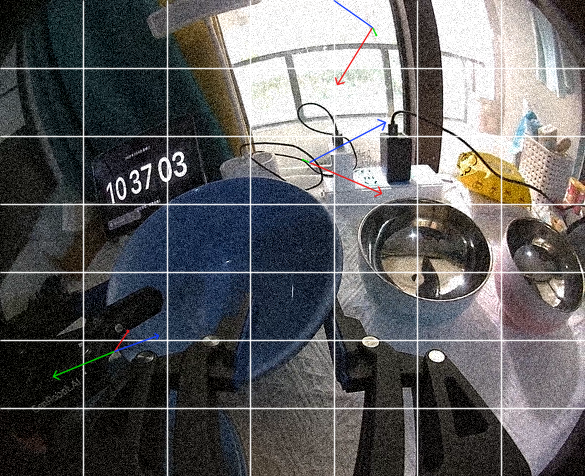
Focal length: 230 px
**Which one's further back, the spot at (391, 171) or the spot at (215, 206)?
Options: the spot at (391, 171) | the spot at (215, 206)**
the spot at (391, 171)

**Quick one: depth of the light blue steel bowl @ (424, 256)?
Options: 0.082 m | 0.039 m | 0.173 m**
0.173 m

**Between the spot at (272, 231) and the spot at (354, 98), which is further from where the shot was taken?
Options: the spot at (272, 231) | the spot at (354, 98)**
the spot at (354, 98)

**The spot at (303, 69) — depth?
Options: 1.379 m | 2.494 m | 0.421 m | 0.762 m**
1.379 m

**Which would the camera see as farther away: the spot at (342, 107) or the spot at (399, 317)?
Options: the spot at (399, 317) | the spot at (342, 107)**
the spot at (342, 107)

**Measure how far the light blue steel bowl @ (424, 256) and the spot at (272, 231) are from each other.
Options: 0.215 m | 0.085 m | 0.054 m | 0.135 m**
0.135 m

